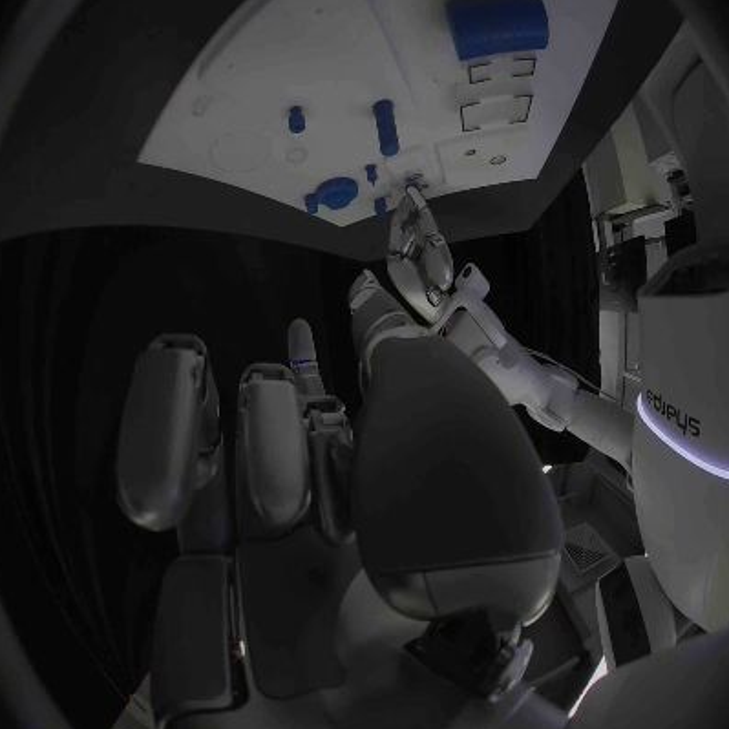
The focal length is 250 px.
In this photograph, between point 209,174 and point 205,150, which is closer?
point 205,150

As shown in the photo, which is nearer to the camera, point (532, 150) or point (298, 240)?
point (532, 150)

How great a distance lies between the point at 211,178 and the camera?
21.7 centimetres

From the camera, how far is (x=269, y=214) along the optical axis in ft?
1.182

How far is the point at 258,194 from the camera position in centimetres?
29.2

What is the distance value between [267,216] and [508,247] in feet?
4.338

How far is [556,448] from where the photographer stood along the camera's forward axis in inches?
46.58

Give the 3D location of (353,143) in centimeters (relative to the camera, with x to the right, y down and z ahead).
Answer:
(-1.1, -19.2, 22.5)

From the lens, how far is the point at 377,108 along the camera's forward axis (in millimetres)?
162

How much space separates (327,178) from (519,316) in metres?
1.312

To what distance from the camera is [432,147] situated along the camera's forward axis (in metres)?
0.245

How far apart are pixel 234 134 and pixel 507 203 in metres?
0.516

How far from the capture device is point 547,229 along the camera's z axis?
111.7cm

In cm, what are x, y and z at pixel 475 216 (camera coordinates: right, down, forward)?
(26.8, -28.6, 51.5)

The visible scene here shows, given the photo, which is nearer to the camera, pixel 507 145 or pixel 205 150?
pixel 205 150

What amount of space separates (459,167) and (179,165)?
0.342 metres

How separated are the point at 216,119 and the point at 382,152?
14.5cm

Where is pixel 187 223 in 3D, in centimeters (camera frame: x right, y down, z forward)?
(-27.0, -17.5, 29.3)

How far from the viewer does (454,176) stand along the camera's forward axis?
1.026ft

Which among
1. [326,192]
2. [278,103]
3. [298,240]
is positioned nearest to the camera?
[278,103]

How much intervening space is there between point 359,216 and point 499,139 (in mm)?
285

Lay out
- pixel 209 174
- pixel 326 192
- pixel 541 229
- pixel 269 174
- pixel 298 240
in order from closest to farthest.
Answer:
pixel 209 174, pixel 269 174, pixel 326 192, pixel 298 240, pixel 541 229

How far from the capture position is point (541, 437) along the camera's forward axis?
1.219 metres
